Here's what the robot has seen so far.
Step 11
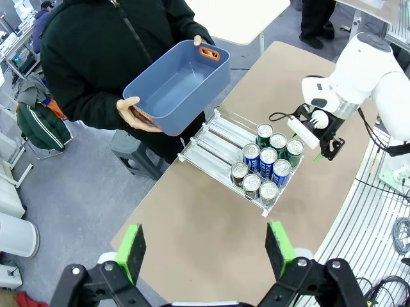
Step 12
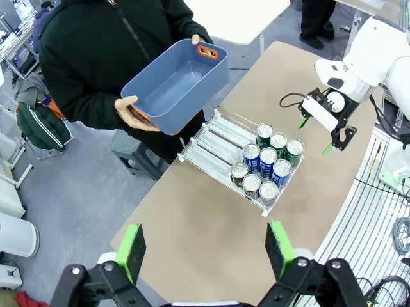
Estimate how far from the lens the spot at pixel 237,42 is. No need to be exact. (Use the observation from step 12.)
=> 108 cm
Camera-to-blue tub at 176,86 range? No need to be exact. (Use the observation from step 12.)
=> 69 cm
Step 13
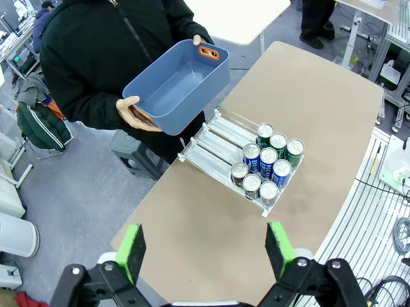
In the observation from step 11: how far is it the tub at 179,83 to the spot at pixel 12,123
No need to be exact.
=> 383 cm
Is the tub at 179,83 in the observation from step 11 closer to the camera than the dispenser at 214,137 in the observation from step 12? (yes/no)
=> yes
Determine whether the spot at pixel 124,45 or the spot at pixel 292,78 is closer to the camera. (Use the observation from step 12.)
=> the spot at pixel 124,45
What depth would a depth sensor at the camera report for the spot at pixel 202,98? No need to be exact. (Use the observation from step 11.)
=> 59 cm
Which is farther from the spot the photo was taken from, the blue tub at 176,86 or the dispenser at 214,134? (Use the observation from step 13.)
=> the dispenser
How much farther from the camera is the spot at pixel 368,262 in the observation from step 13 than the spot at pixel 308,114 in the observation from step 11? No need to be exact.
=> 23 cm
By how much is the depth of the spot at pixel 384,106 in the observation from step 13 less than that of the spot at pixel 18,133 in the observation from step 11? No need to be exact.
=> 104 cm
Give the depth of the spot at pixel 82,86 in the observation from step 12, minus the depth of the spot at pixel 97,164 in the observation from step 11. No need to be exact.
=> -141 cm
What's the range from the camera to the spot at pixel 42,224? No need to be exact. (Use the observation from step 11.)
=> 189 cm
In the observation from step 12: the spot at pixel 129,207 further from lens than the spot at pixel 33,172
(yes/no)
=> no
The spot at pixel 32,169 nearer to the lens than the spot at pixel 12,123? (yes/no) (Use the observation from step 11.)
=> yes
